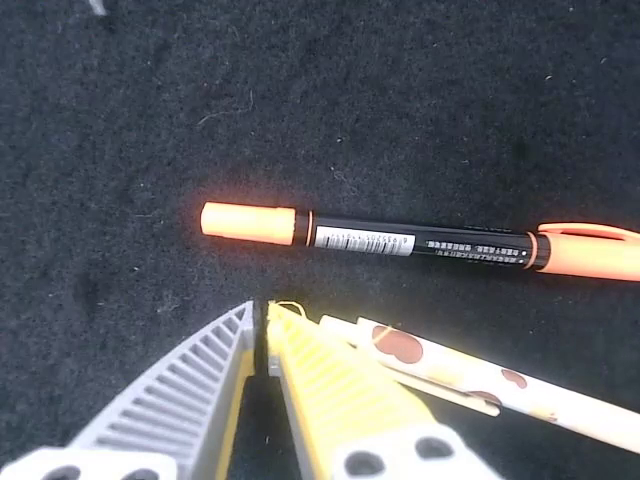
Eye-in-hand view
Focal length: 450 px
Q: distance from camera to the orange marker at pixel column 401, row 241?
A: Roughly 14 centimeters
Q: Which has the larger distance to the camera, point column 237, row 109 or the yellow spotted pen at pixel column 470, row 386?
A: Point column 237, row 109
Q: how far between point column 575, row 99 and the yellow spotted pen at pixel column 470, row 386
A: Roughly 11 centimeters
